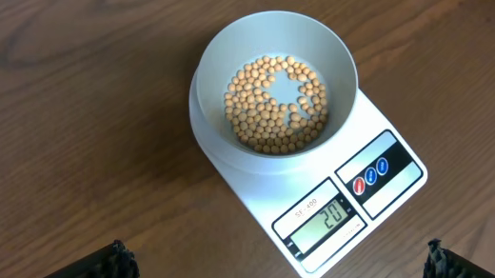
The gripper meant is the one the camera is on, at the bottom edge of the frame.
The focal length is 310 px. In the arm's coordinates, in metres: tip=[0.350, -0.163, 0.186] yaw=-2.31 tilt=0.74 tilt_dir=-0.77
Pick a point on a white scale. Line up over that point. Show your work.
White scale: at (319, 204)
Spot straight below the gripper: (274, 253)
Error right in the image ≈ 0.038 m
Error up in the image ≈ 0.041 m
Image right, in the arm's axes = (cos(yaw), sin(yaw)) = (cos(-2.31), sin(-2.31)) = (-0.674, -0.739)
Image up, in the arm's axes = (-sin(yaw), cos(yaw)) = (0.739, -0.674)
Move = error right * image right + error up * image up = 0.038 * (-0.674, -0.739) + 0.041 * (0.739, -0.674) = (0.005, -0.056) m
New position = tip + move = (0.350, -0.163) + (0.005, -0.056) = (0.355, -0.219) m
Distance to move = sqrt(0.005^2 + (-0.056)^2) = 0.056 m
Already lined up (within 0.02 m)? 0.056 >= 0.02, so no
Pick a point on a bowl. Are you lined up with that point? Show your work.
Bowl: at (274, 33)
Spot straight below the gripper: (274, 253)
Error right in the image ≈ -0.004 m
Error up in the image ≈ 0.176 m
Image right, in the arm's axes = (cos(yaw), sin(yaw)) = (cos(-2.31), sin(-2.31)) = (-0.674, -0.739)
Image up, in the arm's axes = (-sin(yaw), cos(yaw)) = (0.739, -0.674)
Move = error right * image right + error up * image up = -0.004 * (-0.674, -0.739) + 0.176 * (0.739, -0.674) = (0.133, -0.116) m
New position = tip + move = (0.350, -0.163) + (0.133, -0.116) = (0.483, -0.279) m
Distance to move = sqrt(0.133^2 + (-0.116)^2) = 0.176 m
Lined up (within 0.02 m)? 0.176 >= 0.02, so no
